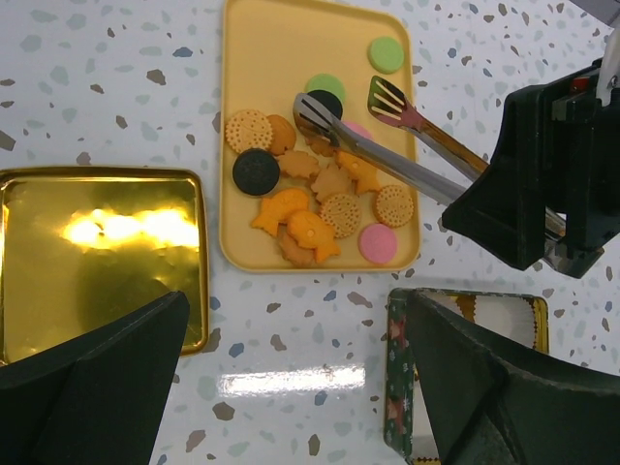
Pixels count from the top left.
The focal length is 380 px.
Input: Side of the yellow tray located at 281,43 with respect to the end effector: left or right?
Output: left
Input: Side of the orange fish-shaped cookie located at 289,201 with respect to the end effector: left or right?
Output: left
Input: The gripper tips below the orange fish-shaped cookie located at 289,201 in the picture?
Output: yes
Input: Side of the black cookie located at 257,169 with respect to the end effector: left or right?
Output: left
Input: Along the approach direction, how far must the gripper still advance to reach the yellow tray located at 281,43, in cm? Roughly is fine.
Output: 36 cm
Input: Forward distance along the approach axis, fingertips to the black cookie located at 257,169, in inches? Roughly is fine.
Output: 8 in
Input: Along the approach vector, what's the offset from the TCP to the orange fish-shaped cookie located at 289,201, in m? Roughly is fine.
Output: 0.20 m
